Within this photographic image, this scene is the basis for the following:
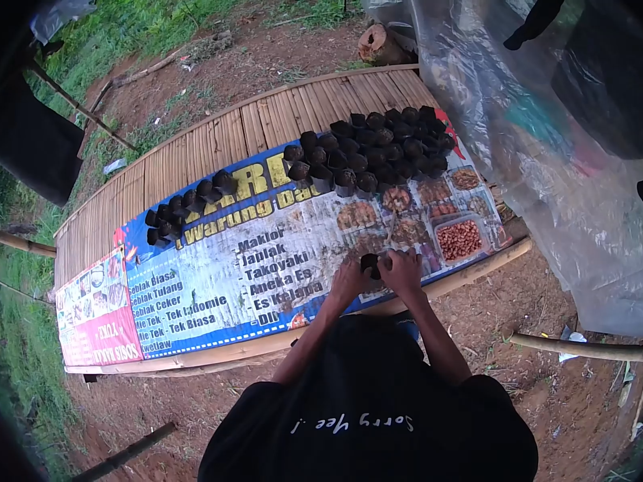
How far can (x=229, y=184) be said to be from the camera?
2.390 ft

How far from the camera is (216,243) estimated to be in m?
0.731

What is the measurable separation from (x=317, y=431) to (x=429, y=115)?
86.5 cm

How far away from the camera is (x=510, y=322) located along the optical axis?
123.4 centimetres

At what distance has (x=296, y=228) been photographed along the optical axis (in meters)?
0.713

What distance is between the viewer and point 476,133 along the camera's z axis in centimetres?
84.6

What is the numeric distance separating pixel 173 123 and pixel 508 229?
9.825 ft

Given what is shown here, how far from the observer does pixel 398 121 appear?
0.682 m

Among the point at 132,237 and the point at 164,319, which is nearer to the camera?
the point at 164,319

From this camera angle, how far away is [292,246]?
0.704m

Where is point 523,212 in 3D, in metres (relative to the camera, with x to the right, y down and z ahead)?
(0.922, -0.136, 0.845)

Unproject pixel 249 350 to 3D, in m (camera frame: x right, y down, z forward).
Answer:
(-0.219, 0.323, 0.659)

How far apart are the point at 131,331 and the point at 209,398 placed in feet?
3.369

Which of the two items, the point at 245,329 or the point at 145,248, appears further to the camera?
the point at 145,248

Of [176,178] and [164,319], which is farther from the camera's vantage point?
[176,178]

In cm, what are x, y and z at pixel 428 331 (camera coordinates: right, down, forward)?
(21.5, 18.5, 44.5)

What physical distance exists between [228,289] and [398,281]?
489 mm

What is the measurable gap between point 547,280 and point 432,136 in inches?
63.52

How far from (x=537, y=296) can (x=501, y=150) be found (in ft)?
3.935

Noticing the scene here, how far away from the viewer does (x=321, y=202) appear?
0.719m

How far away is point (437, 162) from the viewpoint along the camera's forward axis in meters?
0.652
